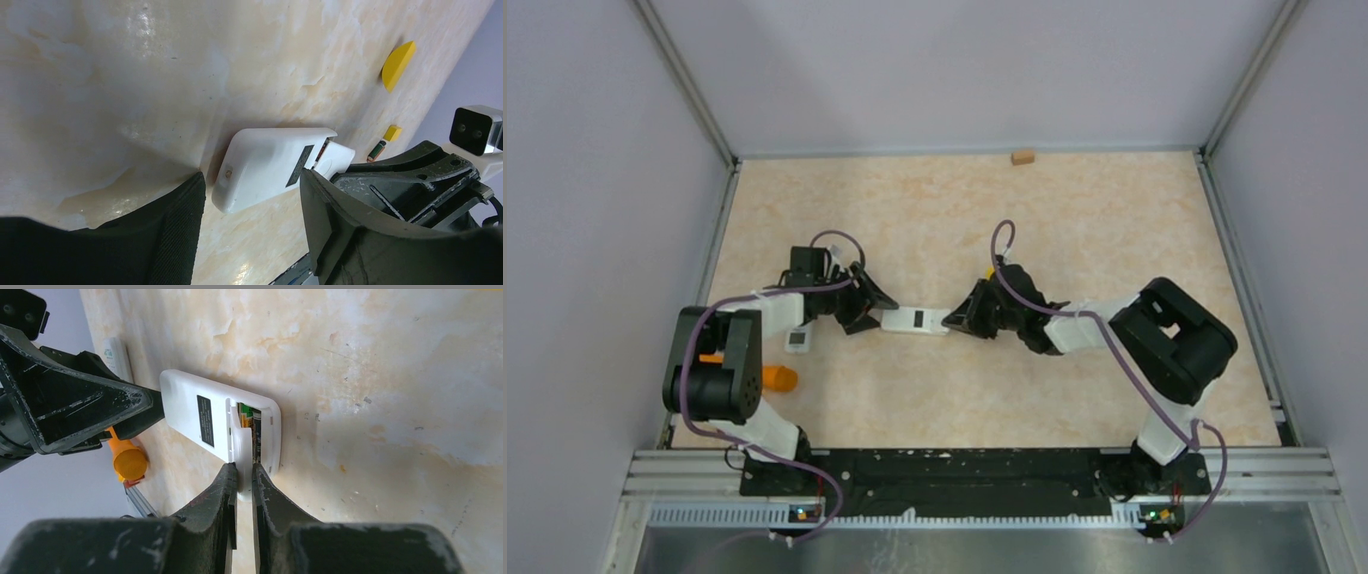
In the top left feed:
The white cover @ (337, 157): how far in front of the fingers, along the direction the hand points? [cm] 5.6 cm
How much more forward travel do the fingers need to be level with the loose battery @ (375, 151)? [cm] 18.6 cm
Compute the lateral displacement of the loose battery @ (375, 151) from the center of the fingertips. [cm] Right by 20.3 cm
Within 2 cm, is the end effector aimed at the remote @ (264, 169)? Yes
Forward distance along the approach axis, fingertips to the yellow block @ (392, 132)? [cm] 21.4 cm
